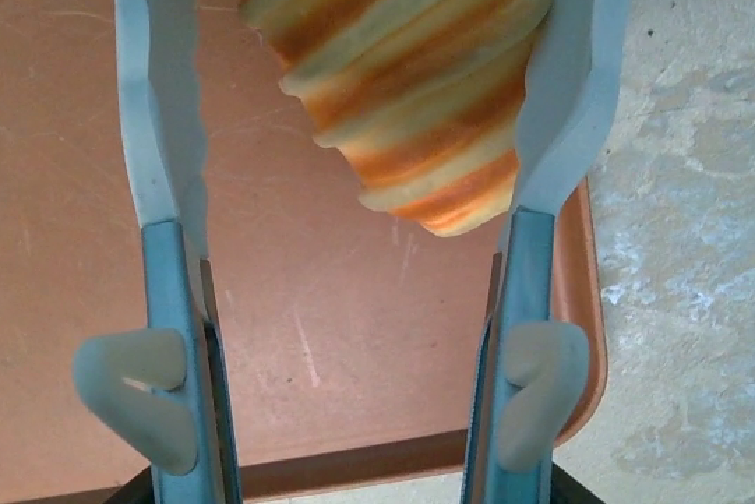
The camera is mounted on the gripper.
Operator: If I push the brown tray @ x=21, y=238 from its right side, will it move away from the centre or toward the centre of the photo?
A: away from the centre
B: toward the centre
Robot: A
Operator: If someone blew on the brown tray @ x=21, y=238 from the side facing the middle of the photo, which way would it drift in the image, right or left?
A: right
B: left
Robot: B
